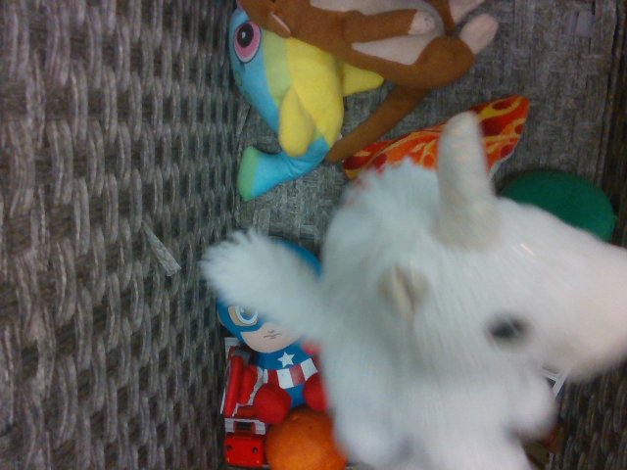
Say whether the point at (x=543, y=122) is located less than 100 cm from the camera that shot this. yes
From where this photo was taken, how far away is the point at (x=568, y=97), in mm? 505 mm
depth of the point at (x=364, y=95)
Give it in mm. 526 mm
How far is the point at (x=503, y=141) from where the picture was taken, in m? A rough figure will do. 0.48 m
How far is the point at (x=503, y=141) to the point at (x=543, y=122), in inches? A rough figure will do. 2 in
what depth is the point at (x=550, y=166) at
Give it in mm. 518 mm
